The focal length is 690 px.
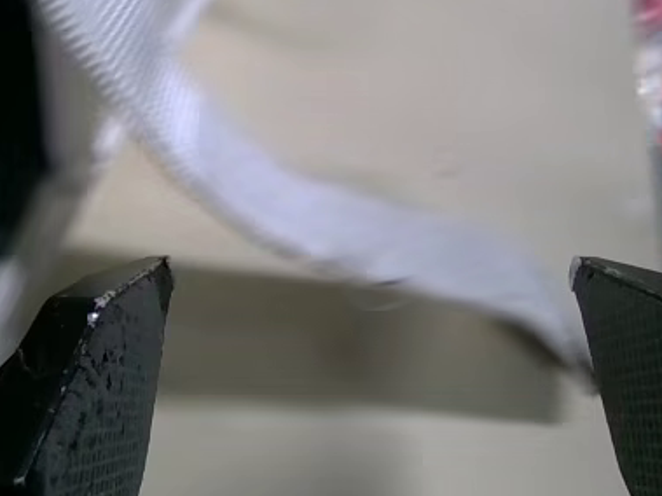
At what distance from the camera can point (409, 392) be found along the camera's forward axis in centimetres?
12.2

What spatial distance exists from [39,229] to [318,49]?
3.02 inches

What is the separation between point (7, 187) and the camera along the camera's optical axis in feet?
0.354

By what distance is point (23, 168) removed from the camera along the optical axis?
11.0 cm

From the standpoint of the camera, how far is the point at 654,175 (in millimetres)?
184

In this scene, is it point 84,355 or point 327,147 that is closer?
point 84,355

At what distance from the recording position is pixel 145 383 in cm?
8.8

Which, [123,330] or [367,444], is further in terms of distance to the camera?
[367,444]

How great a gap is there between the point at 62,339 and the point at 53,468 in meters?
0.013

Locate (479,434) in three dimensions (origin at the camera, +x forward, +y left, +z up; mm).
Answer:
(123, -26, -33)

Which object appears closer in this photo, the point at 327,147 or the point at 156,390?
the point at 156,390

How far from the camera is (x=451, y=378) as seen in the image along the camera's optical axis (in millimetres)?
126

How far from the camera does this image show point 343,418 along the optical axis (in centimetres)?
11.5

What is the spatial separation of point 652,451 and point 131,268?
66mm

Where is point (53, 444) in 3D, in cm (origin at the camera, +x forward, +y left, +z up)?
(6.2, 2.5, -1.8)

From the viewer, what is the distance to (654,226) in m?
0.174

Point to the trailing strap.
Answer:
(275,184)
